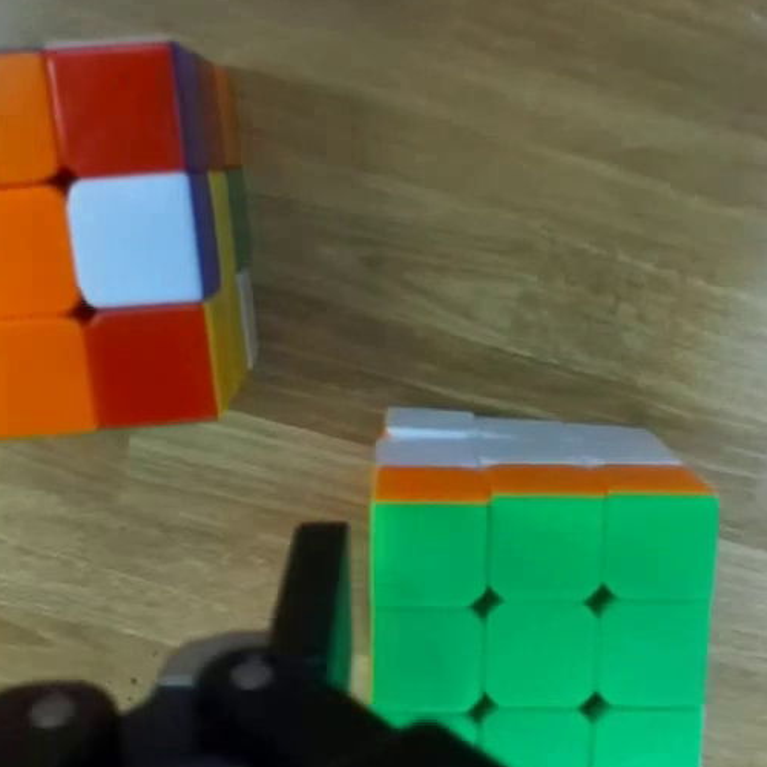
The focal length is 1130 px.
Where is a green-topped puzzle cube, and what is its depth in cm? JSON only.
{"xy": [542, 620], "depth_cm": 18.2}
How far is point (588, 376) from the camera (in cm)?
23.3
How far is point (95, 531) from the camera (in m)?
0.239
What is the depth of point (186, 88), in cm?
16.5
